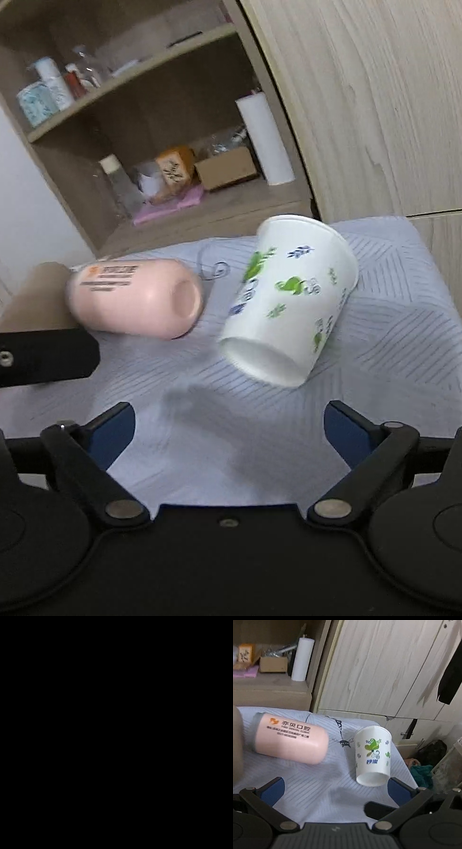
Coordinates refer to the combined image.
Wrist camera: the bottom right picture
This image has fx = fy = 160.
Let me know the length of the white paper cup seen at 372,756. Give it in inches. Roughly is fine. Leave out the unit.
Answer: 4
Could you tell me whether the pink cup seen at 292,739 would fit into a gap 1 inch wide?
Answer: no
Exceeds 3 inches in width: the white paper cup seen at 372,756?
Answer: no
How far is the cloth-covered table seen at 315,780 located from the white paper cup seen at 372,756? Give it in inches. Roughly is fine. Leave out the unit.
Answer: 4
